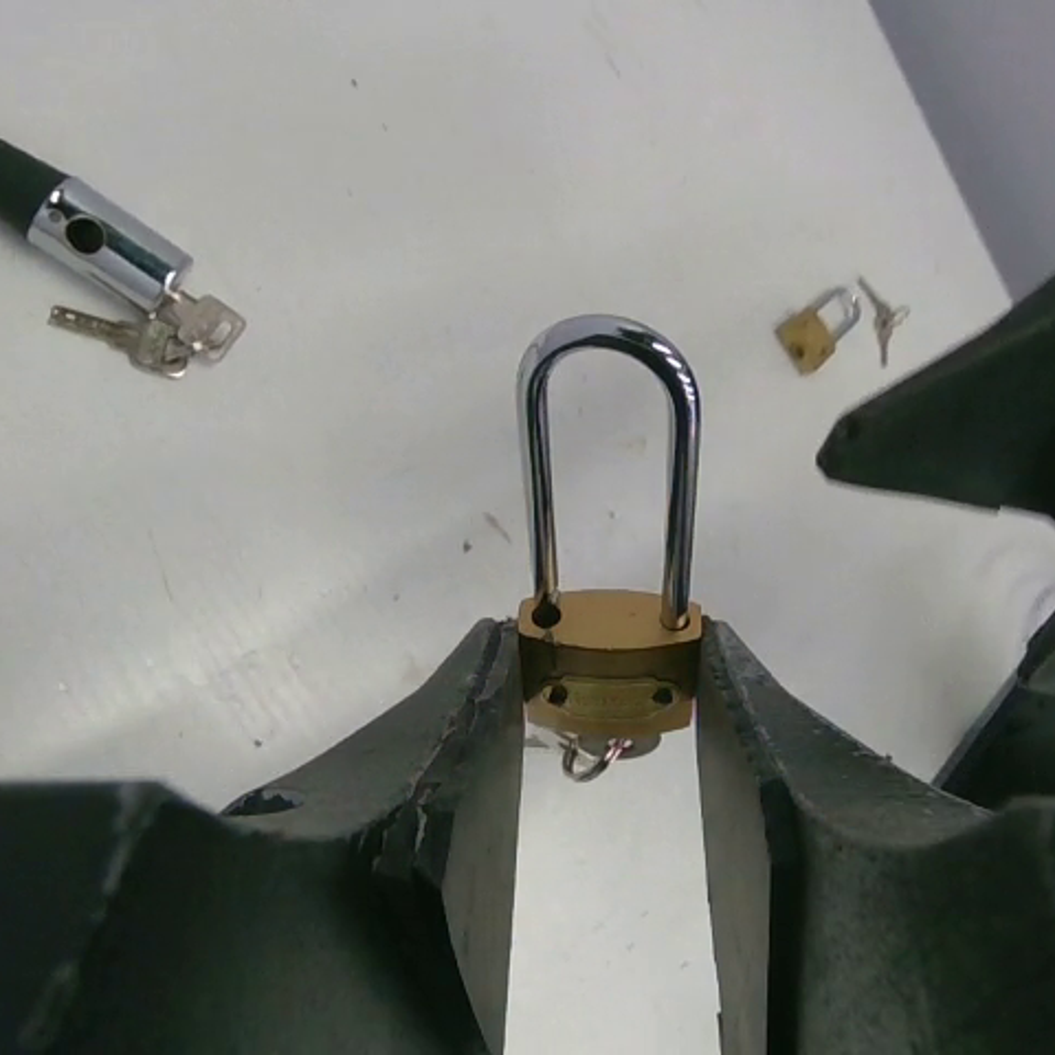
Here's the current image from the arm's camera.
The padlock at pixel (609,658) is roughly 2.5 centimetres across.
